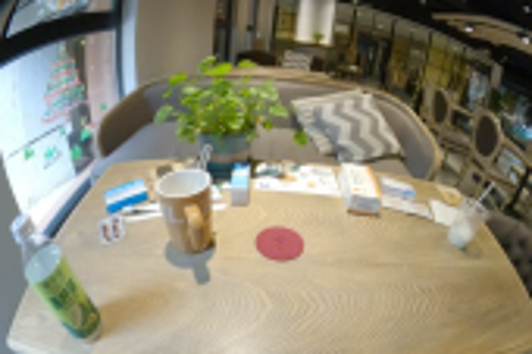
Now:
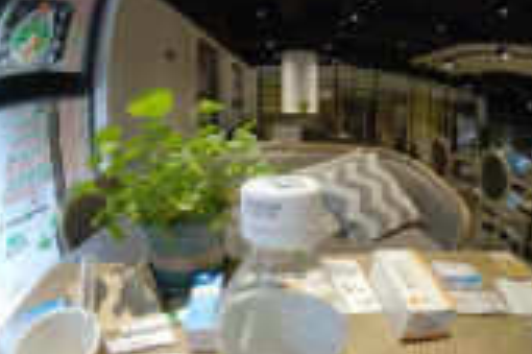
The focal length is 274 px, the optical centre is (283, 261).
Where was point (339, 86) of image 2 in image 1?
[356, 22]
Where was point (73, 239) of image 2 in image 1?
[105, 148]
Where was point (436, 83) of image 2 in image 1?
[455, 39]
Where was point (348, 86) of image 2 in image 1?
[366, 23]
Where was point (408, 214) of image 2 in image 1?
[390, 147]
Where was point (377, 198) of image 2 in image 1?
[365, 131]
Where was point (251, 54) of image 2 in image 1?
out of view
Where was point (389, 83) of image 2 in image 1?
[407, 28]
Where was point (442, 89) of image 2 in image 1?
[461, 47]
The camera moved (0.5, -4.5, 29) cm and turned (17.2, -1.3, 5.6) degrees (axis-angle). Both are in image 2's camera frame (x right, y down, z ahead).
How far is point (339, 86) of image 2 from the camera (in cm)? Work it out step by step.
Match in image 1: (356, 22)
Lens distortion: too large to triangulate
Estimated depth ≈ 498.8 cm
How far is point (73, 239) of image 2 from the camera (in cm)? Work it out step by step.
Match in image 1: (105, 148)
Lens distortion: too large to triangulate
Estimated depth ≈ 94.9 cm
